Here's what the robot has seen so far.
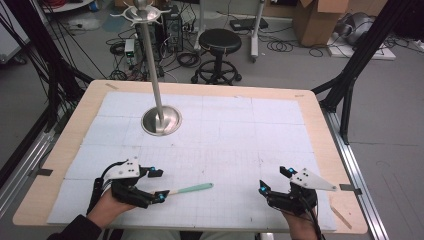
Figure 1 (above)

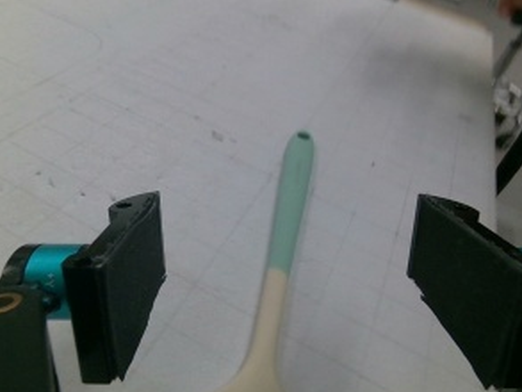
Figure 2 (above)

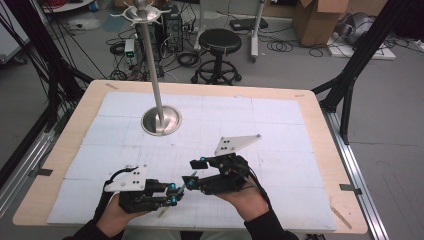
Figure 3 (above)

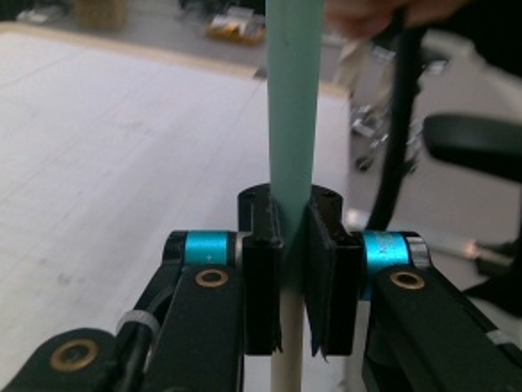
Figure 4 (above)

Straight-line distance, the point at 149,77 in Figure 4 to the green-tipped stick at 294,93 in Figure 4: 17.5 inches.
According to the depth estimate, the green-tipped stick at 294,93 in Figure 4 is 3.3 inches from the camera.
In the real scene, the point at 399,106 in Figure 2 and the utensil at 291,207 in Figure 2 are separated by 6.1 inches, point to point.
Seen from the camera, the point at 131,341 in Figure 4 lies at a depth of 2.4 inches.
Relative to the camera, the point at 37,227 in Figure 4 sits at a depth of 9.8 inches.
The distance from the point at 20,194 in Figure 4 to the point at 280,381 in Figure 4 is 9.6 inches.
